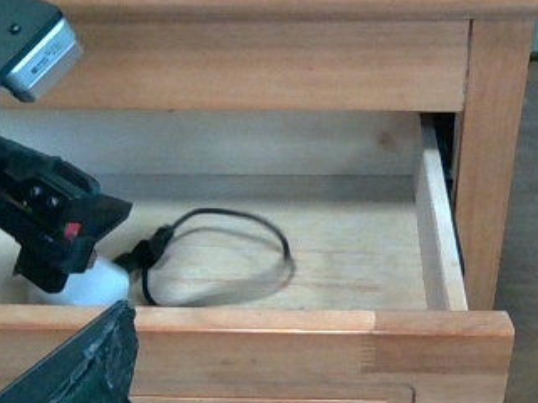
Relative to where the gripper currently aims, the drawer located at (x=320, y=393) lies 1.8 cm left and 15.6 cm down.
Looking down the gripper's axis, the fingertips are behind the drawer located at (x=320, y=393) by 12.2 cm.
